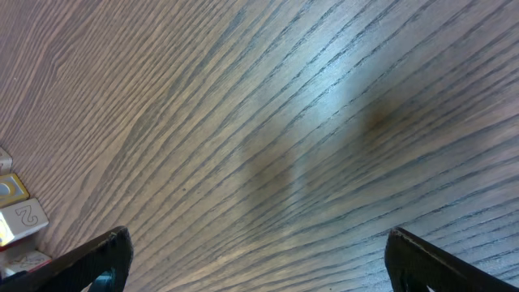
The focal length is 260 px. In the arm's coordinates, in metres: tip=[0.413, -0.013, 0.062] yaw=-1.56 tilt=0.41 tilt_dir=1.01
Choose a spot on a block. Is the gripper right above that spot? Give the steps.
Block: at (24, 219)
Going straight down, the gripper lands at: (297, 180)
Gap right in the picture ≈ -0.259 m
Gap up in the picture ≈ -0.069 m
Picture right, in the arm's axes = (cos(yaw), sin(yaw)) = (cos(-1.56), sin(-1.56)) = (0.011, -1.000)
Picture up, in the arm's axes = (-sin(yaw), cos(yaw)) = (1.000, 0.011)
Move = gap right × picture right + gap up × picture up = -0.259 × (0.011, -1.000) + (-0.069) × (1.000, 0.011) = (-0.072, 0.258) m
Target = tip + move = (0.413, -0.013) + (-0.072, 0.258) = (0.341, 0.245) m
Length of the move = √((-0.072)² + 0.258²) = 0.268 m
Lined up (within 0.02 m)? 0.268 ≥ 0.02, so no
